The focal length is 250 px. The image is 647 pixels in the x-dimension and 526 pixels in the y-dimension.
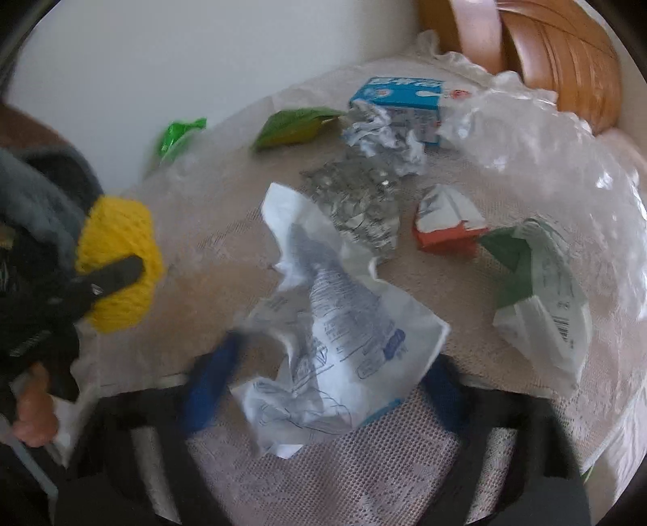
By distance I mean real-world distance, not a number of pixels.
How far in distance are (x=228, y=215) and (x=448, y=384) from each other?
0.218 metres

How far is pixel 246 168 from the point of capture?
0.249 meters

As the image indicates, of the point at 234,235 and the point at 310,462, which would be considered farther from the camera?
the point at 234,235

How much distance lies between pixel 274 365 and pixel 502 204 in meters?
0.196

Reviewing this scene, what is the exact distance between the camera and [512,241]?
0.101 metres

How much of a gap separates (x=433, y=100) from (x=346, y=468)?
10.13 inches

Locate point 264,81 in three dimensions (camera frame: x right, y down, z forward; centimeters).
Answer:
(-9.9, -31.7, 33.2)

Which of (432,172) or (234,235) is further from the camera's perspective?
(234,235)

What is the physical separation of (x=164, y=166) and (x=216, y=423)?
41.6 cm

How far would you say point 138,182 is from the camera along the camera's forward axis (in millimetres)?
381

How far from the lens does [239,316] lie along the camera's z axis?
6.70 inches

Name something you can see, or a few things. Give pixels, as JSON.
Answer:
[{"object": "crumpled white wrapper", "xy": [335, 323]}]

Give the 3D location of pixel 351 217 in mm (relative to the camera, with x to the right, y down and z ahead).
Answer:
(21, -35, 177)

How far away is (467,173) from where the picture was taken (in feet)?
0.543

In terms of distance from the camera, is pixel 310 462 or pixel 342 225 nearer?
pixel 310 462

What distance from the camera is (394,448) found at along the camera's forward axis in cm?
10.6

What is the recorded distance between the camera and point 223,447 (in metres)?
0.128

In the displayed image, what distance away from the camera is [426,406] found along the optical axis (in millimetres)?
112
